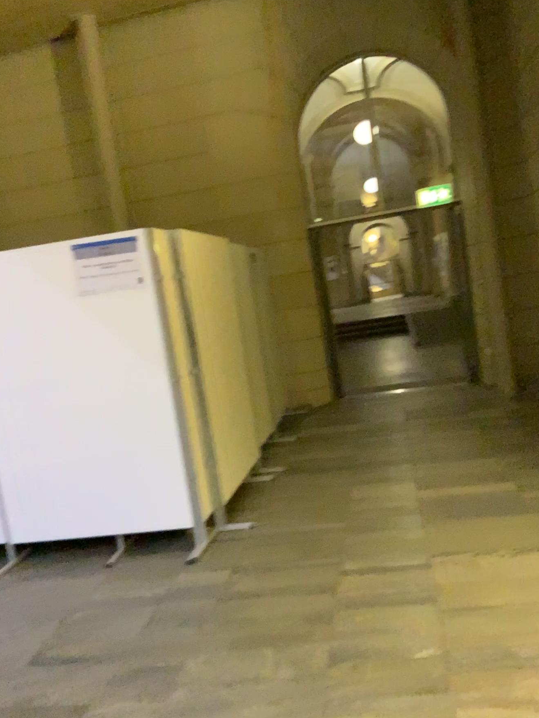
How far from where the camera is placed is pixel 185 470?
3929 millimetres

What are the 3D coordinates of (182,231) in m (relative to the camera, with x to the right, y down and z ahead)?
(-0.58, -0.85, 4.36)

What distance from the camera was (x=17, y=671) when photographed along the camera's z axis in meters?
2.82

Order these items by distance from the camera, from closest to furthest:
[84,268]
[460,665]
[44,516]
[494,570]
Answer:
[460,665]
[494,570]
[84,268]
[44,516]

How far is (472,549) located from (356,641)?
0.96 metres

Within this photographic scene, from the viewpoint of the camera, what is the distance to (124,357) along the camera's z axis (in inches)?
152

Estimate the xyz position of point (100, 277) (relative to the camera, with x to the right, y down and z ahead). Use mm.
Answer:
(-991, -477, 3811)

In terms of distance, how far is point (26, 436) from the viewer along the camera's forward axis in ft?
13.2

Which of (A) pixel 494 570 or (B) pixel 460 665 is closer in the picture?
(B) pixel 460 665

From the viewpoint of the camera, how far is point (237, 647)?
2758 mm

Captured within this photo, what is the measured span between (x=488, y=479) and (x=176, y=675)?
2525 millimetres

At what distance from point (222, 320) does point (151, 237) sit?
3.35ft

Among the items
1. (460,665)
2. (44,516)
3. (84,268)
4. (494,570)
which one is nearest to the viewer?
(460,665)

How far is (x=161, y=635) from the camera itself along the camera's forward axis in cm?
296

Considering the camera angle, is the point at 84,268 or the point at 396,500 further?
the point at 396,500

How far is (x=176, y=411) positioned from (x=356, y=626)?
5.47 ft

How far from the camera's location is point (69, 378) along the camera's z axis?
393 cm

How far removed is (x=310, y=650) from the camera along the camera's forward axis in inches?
104

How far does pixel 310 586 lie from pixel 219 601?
45 cm

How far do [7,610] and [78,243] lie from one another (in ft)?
6.67

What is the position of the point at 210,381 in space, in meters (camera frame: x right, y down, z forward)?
(-0.40, 0.15, 4.35)

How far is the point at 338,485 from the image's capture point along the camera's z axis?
4.68 meters
